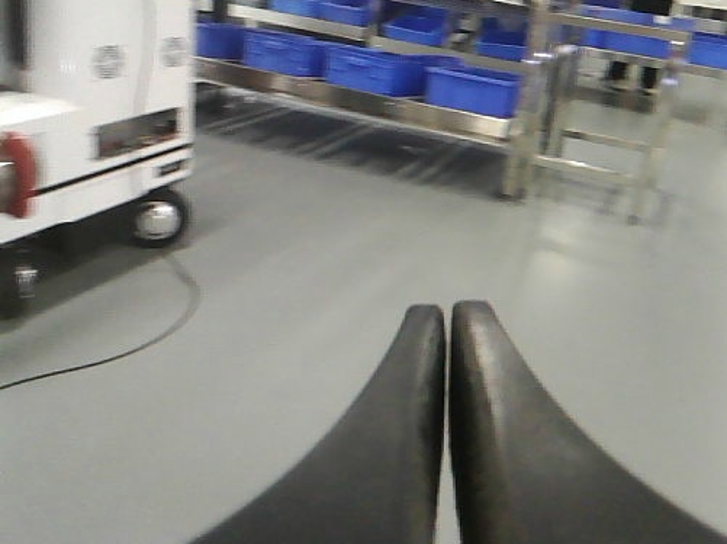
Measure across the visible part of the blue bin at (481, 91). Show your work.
Physical size ≈ 35.9 cm
Endpoints: (426, 84), (517, 97)
Size in pixels = √((517 − 426)² + (97 − 84)²) = 92 px
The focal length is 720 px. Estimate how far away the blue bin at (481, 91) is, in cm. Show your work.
Depth = focal length × physical size ÷ size in pixels = 720 × 35.9 ÷ 92 = 281.0 cm
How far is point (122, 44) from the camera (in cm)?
184.3
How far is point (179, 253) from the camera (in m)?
2.167
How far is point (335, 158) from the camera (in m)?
3.197
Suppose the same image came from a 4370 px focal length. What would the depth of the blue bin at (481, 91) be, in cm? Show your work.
Depth = focal length × physical size ÷ size in pixels = 4370 × 35.9 ÷ 92 = 1705.2 cm
